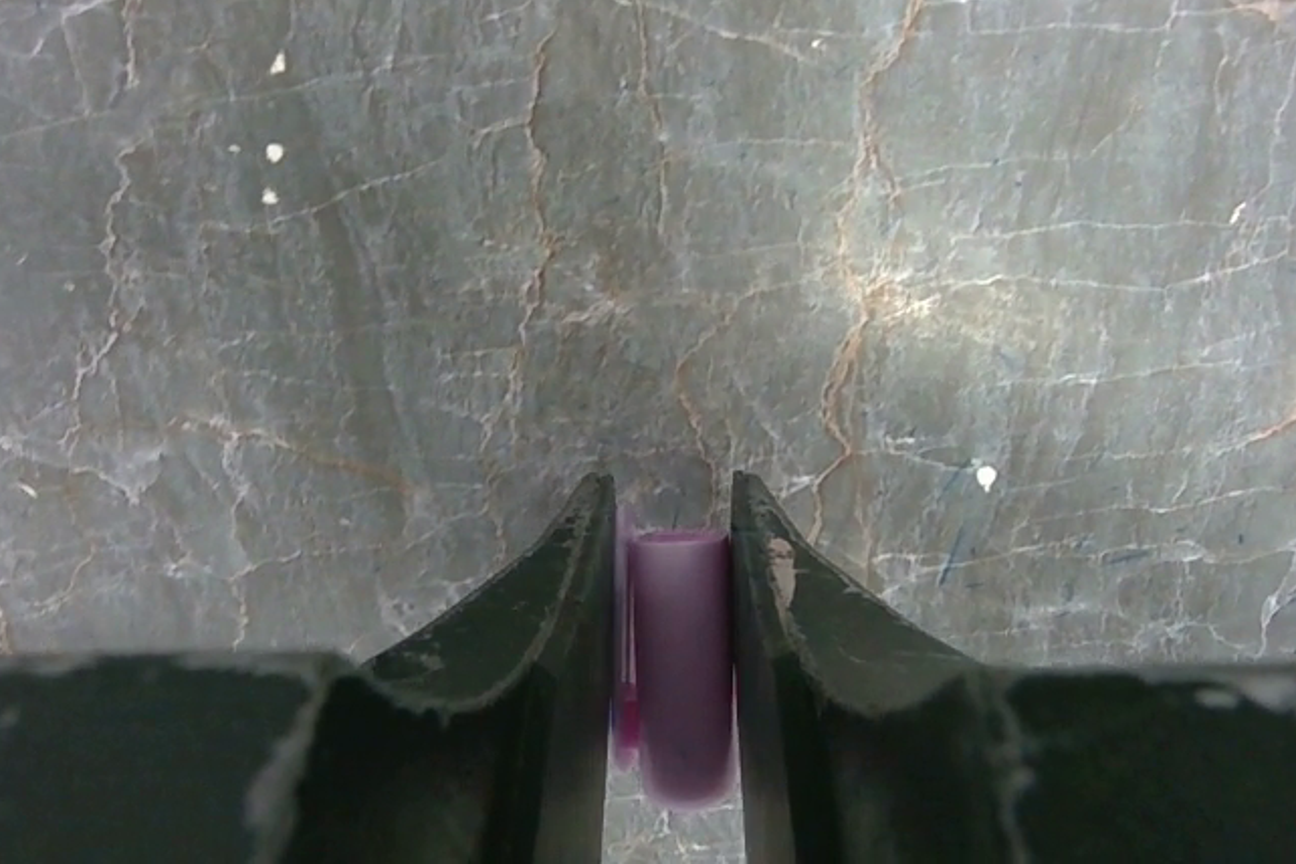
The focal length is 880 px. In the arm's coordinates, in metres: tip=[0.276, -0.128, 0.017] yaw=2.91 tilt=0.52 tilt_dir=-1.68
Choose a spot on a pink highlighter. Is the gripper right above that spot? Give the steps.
Pink highlighter: pixel (675, 731)
Going straight down, the gripper lands at: (674, 490)
Gap right in the picture ≈ 0.002 m
Gap up in the picture ≈ -0.018 m
Picture right, in the arm's axes = (cos(yaw), sin(yaw)) = (cos(2.91), sin(2.91)) = (-0.973, 0.230)
Picture up, in the arm's axes = (-sin(yaw), cos(yaw)) = (-0.230, -0.973)
Move = gap right * picture right + gap up * picture up = 0.002 * (-0.973, 0.230) + (-0.018) * (-0.230, -0.973) = (0.002, 0.018) m
Goal = tip + move = (0.276, -0.128) + (0.002, 0.018) = (0.278, -0.110) m
Distance to move = sqrt(0.002^2 + 0.018^2) = 0.018 m
Lined up (within 0.02 m)? 0.018 < 0.02, so yes
